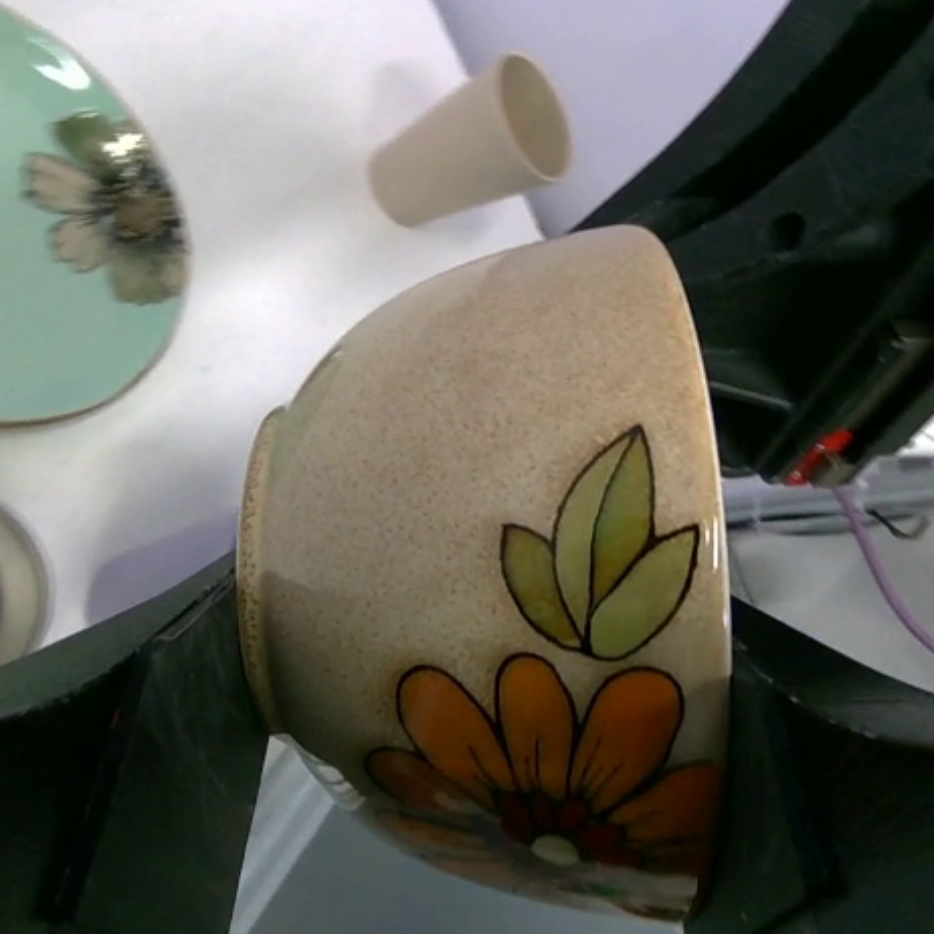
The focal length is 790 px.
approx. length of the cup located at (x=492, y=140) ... 144 mm
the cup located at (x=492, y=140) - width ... 76 mm
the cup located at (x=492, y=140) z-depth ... 500 mm
